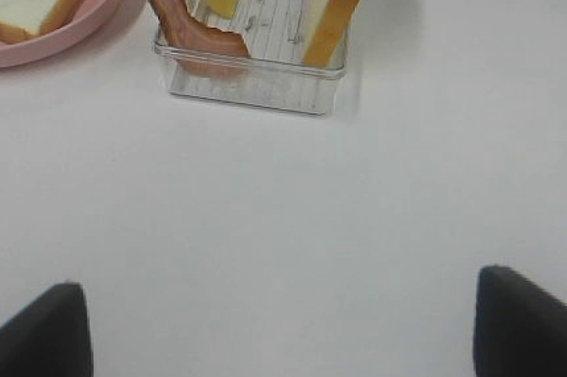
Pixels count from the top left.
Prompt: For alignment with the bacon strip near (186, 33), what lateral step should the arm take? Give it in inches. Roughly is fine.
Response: left: 2

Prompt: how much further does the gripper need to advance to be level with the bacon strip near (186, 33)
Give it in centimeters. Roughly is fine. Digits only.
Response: 36

